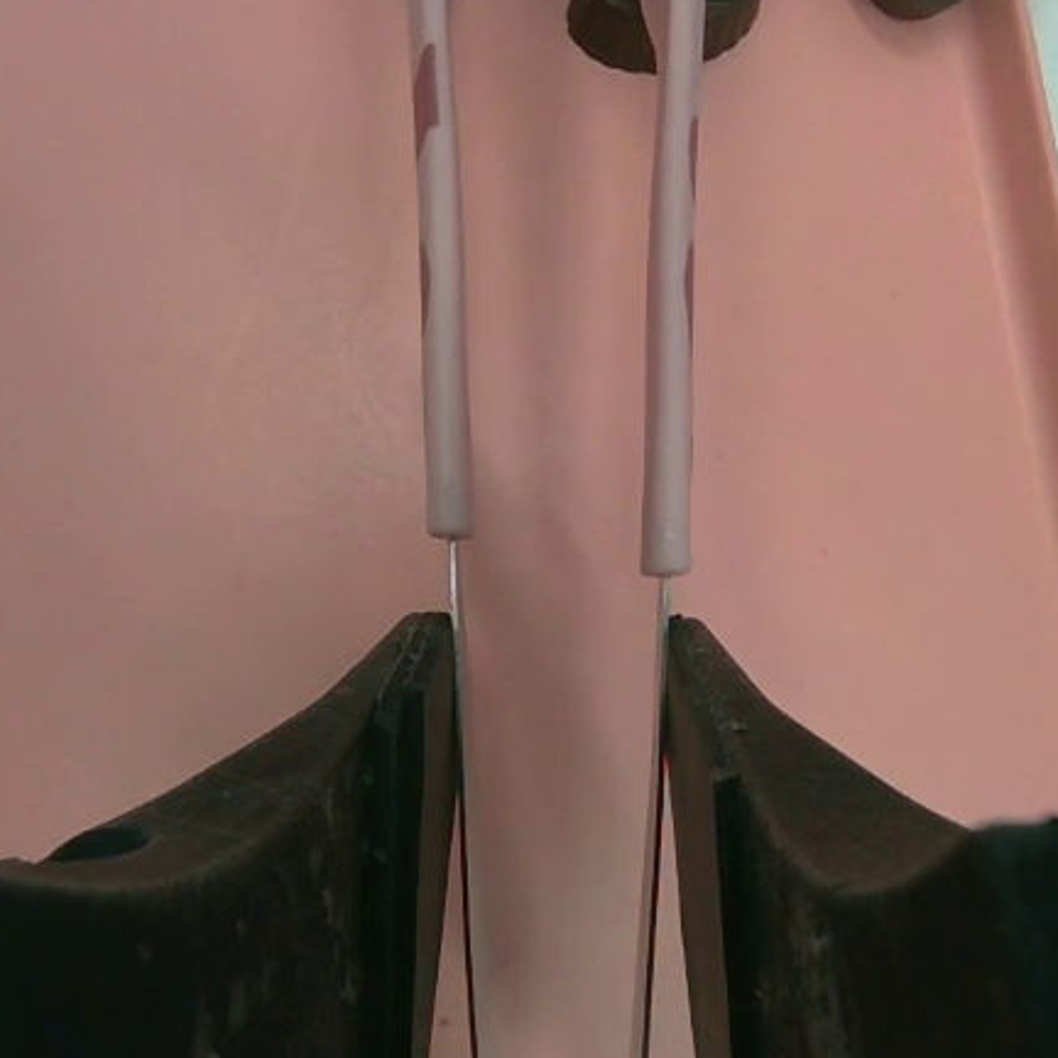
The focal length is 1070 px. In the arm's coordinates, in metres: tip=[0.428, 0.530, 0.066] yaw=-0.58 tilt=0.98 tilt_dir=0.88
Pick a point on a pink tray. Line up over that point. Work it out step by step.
Pink tray: pixel (62, 121)
Going straight down, the gripper lands at: (534, 629)
Gap right in the image ≈ -0.080 m
Gap up in the image ≈ 0.086 m
Image right, in the arm's axes = (cos(yaw), sin(yaw)) = (cos(-0.58), sin(-0.58)) = (0.836, -0.548)
Image up, in the arm's axes = (-sin(yaw), cos(yaw)) = (0.548, 0.836)
Move = gap right × image right + gap up × image up = -0.080 × (0.836, -0.548) + 0.086 × (0.548, 0.836) = (-0.020, 0.116) m
Target = tip + move = (0.428, 0.530) + (-0.020, 0.116) = (0.408, 0.646) m
Length of the move = √((-0.020)² + 0.116²) = 0.118 m
Lined up before the move (within 0.02 m)? 0.118 ≥ 0.02, so no
